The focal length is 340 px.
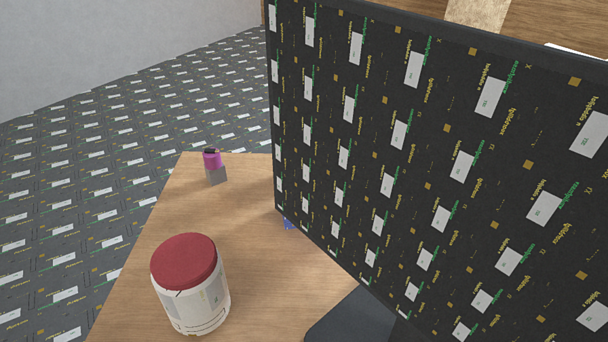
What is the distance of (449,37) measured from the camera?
0.694ft

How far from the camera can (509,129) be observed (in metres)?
0.21

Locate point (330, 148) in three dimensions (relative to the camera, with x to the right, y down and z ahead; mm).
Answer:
(27, -23, 351)

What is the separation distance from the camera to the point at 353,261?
40.8 cm

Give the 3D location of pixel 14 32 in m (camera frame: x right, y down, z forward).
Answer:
(-1.755, -0.837, 2.039)

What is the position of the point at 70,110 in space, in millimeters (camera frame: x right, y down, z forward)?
(-1584, -413, 2284)

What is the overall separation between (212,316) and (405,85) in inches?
14.79

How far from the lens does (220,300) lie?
44.5 centimetres

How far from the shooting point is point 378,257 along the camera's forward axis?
0.37m

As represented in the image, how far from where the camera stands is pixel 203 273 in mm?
395

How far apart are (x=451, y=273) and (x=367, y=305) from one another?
0.23 metres

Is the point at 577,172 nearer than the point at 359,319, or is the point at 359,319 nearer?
the point at 577,172

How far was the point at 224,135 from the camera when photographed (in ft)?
6.81

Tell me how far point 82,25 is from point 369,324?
2.76 metres

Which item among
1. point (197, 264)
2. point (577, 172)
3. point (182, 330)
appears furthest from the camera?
point (182, 330)

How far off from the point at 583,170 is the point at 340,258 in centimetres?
29.0

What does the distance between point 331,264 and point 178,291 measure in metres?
0.25

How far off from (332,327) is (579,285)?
318 mm

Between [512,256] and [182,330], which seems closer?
[512,256]

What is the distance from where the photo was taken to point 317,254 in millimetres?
568

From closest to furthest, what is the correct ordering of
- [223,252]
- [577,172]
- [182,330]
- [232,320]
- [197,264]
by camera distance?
[577,172] → [197,264] → [182,330] → [232,320] → [223,252]

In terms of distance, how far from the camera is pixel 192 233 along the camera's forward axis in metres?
0.44

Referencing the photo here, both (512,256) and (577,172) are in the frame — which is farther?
(512,256)
